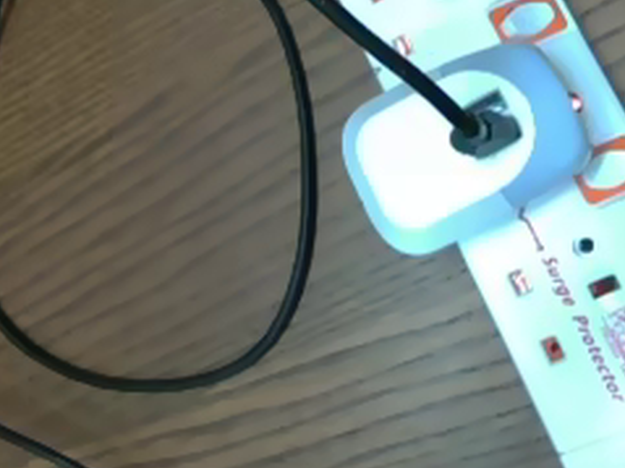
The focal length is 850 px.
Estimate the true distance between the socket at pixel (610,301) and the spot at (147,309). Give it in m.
0.180 m
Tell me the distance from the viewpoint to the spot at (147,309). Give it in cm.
35.0 cm
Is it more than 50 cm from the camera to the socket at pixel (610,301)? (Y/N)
N
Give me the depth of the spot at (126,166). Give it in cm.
35.4 cm
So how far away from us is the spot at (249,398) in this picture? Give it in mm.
334 mm
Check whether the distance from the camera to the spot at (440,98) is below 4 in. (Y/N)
N
